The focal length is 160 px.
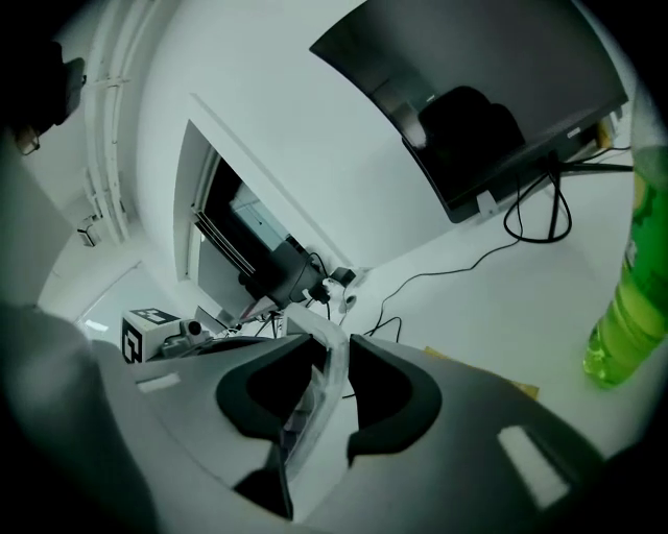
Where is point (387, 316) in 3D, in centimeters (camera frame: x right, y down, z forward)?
(10.9, 10.8, 30.3)

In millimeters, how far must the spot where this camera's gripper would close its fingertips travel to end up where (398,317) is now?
220

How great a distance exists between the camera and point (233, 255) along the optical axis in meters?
1.14

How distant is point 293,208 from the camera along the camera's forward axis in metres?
0.54

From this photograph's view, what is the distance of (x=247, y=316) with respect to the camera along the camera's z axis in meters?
0.75

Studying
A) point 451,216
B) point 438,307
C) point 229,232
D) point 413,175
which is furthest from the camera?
point 229,232

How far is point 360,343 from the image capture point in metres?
0.09

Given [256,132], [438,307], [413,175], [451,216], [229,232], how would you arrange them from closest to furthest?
1. [438,307]
2. [451,216]
3. [413,175]
4. [256,132]
5. [229,232]

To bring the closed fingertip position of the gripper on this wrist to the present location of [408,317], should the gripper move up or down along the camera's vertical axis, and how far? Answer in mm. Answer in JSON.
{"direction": "down", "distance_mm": 45}

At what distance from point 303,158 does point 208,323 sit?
197.8cm

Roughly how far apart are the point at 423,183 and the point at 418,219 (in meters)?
0.10

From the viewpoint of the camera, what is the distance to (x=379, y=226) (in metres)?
0.48

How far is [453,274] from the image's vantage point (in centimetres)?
25.5

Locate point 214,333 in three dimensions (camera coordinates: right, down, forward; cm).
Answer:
(-150.7, 88.2, 161.5)

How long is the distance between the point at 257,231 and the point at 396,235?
92.7cm

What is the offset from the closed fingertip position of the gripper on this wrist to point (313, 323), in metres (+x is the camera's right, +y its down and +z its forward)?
(-0.008, -0.008, 0.006)

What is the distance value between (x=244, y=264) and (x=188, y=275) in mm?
1510

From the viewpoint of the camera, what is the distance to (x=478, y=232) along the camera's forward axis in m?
0.27

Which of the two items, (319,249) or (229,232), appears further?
(229,232)

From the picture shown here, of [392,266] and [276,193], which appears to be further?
[276,193]

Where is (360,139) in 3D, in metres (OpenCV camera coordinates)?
(0.074, -0.346, 0.369)

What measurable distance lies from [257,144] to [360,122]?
1.197 feet

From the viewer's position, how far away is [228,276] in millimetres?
555

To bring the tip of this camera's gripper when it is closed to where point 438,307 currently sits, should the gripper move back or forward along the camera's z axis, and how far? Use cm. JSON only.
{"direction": "forward", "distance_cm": 12.6}

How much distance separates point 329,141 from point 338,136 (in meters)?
0.03

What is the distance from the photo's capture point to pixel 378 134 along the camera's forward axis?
0.35m

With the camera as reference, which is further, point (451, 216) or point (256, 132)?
point (256, 132)
